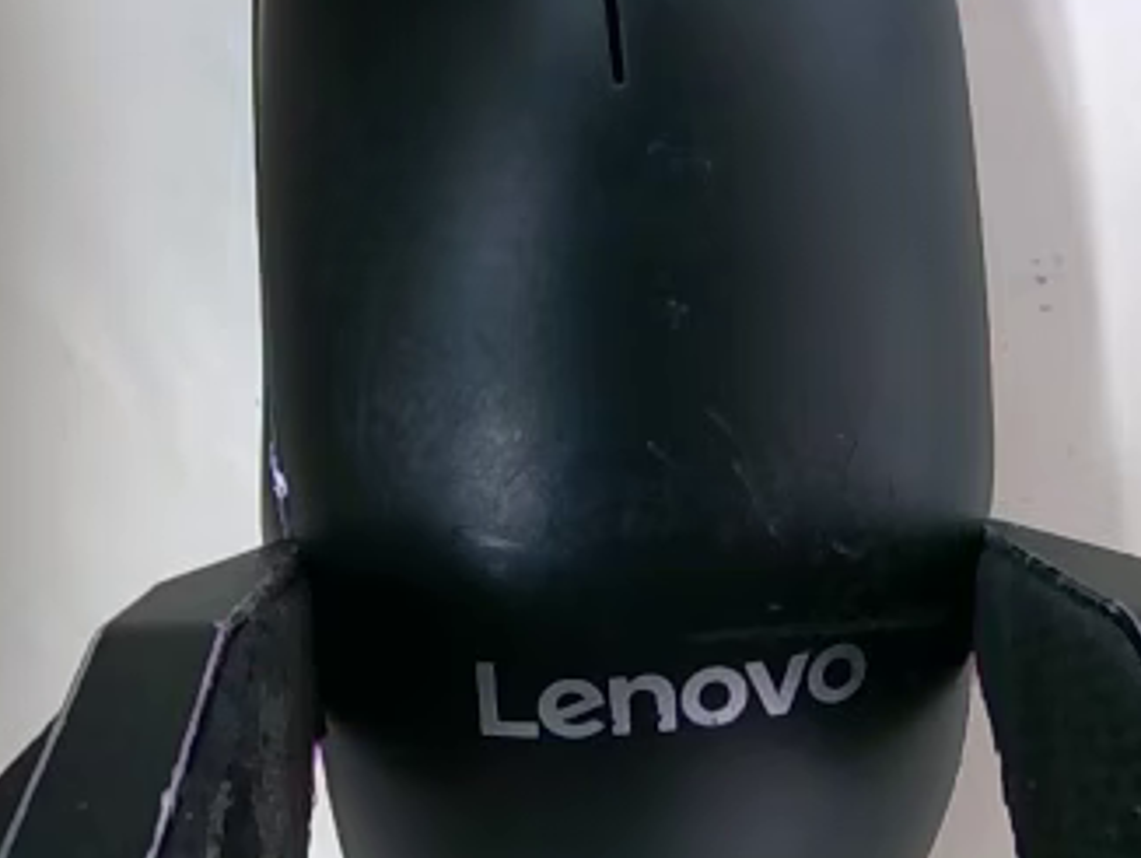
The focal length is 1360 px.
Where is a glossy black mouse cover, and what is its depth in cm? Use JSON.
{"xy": [628, 341], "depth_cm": 9.1}
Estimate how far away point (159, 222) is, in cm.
13.2
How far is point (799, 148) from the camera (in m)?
0.095
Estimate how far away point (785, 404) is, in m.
0.090
